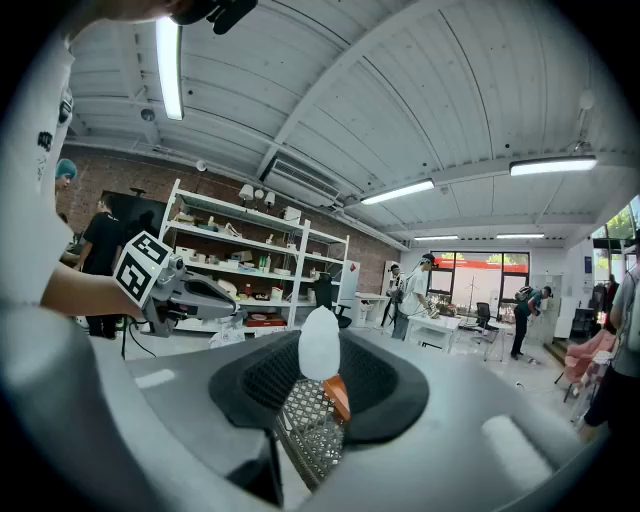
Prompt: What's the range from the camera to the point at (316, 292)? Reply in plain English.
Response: The camera is separated from the point at (316, 292) by 229.4 cm.

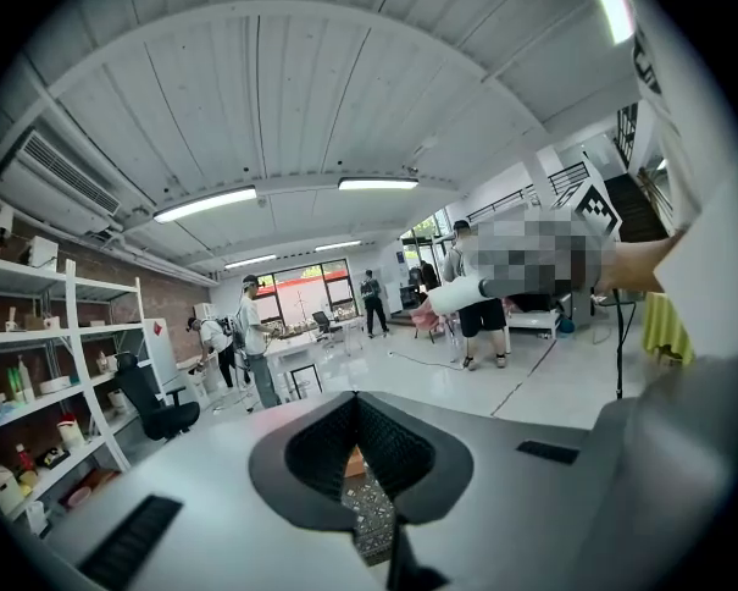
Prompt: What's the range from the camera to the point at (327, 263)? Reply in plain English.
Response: The camera is separated from the point at (327, 263) by 477.9 cm.

